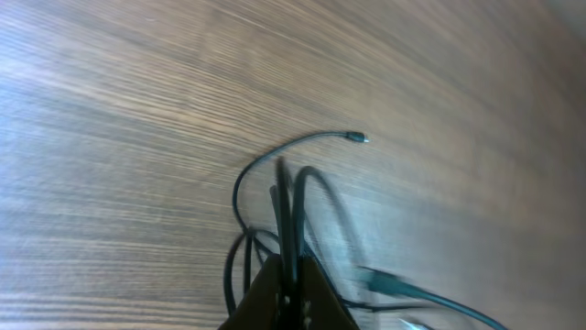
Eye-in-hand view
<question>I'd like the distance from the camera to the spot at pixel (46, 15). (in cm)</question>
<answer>18.1cm.</answer>
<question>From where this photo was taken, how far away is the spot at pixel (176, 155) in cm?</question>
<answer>21.6cm.</answer>
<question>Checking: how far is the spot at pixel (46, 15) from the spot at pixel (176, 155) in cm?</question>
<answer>11.4cm.</answer>
